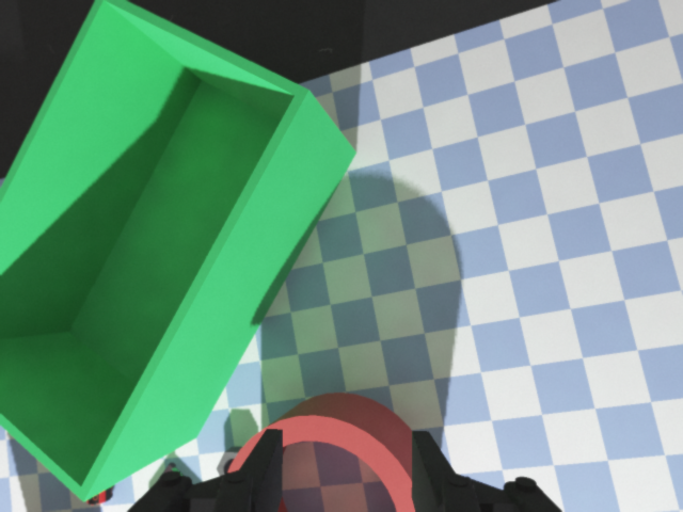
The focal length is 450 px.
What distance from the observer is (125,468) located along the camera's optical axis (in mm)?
210

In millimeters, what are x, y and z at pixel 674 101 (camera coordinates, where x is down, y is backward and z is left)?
(-76, -221, -164)

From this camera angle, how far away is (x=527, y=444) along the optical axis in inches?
8.92

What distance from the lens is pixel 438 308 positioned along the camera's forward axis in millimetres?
243

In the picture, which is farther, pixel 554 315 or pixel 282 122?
pixel 554 315

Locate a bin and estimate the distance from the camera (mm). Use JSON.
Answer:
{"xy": [142, 237], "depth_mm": 290}

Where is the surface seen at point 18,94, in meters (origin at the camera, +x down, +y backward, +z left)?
(-0.119, -0.330, 0.238)

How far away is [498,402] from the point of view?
0.23 m

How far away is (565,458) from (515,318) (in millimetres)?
71

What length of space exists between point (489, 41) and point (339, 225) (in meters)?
0.13

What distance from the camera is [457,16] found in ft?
0.82

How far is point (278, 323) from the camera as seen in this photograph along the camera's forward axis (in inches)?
10.45

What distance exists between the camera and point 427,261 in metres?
0.25

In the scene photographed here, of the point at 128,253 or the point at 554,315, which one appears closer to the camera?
the point at 554,315

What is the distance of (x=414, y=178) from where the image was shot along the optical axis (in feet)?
0.82

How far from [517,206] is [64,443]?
0.822 ft

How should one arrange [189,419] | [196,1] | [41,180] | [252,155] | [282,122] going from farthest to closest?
[196,1] → [252,155] → [189,419] → [41,180] → [282,122]

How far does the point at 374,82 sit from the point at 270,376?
0.597ft
